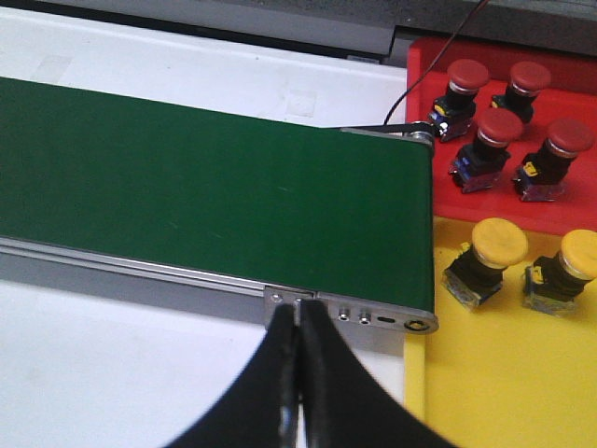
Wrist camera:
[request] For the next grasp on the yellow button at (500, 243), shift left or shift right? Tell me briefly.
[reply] It's right for the yellow button at (500, 243).
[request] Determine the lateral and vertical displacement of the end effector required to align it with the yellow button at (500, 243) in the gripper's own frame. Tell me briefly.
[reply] Move 13.8cm to the right and 5.8cm down.
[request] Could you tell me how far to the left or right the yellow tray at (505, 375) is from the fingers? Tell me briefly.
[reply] Looks like 15.0cm to the right.
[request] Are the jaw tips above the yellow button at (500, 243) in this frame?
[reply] No.
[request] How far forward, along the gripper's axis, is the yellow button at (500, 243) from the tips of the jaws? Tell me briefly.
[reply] 18.7cm forward.
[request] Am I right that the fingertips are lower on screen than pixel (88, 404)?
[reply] No.
